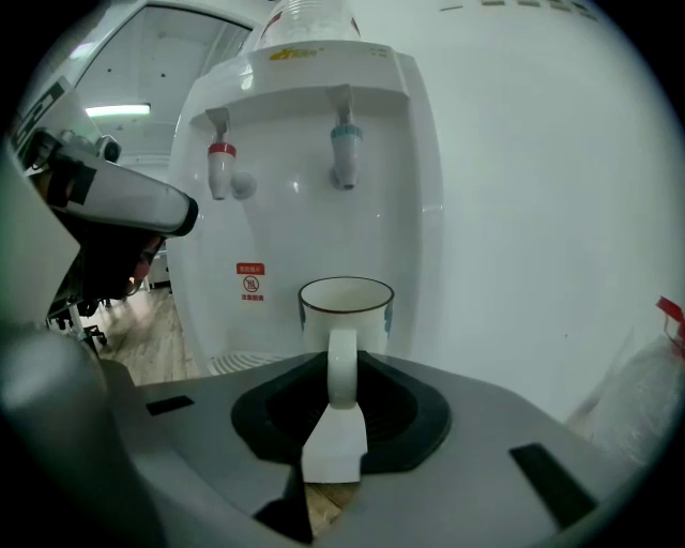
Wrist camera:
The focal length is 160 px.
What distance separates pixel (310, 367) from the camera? 8.3 centimeters.
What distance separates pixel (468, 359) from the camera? 21.9 centimeters.
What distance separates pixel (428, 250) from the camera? 17.1 centimeters.
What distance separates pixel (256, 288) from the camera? 16.7 centimeters.
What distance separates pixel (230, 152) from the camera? 10.0 centimeters.
